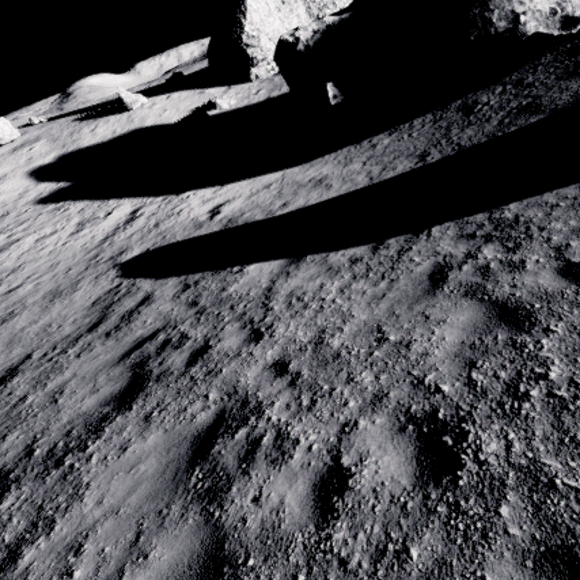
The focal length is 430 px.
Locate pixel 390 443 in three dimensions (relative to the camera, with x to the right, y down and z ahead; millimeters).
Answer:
(986, 1479, 4095)

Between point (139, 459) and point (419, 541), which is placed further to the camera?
point (139, 459)

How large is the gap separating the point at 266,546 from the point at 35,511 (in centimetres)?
329

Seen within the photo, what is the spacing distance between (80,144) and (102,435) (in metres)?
29.4

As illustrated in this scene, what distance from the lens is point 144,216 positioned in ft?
62.5

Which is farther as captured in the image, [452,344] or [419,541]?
[452,344]

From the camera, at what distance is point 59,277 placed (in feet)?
49.7

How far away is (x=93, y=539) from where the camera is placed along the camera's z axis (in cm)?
465

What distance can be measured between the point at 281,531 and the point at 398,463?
45.9 inches

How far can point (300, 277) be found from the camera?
893 cm

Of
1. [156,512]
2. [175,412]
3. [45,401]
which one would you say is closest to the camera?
[156,512]

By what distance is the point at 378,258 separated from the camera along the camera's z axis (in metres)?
8.26

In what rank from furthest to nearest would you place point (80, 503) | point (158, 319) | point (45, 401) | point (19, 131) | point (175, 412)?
1. point (19, 131)
2. point (158, 319)
3. point (45, 401)
4. point (175, 412)
5. point (80, 503)

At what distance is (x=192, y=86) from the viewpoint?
35.7 m

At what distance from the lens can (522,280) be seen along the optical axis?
18.3ft

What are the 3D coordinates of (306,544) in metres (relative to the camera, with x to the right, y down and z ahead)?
(0.15, 2.08, 3.56)

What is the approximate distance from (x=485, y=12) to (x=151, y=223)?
14.8 m

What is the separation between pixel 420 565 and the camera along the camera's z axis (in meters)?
2.98

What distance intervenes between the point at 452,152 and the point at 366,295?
7.54 meters

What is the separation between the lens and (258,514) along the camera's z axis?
4.05m

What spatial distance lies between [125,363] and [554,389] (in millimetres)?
7101

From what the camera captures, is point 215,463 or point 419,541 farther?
point 215,463

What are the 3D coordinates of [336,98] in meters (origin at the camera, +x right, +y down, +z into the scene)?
(1.97, -7.80, 17.61)
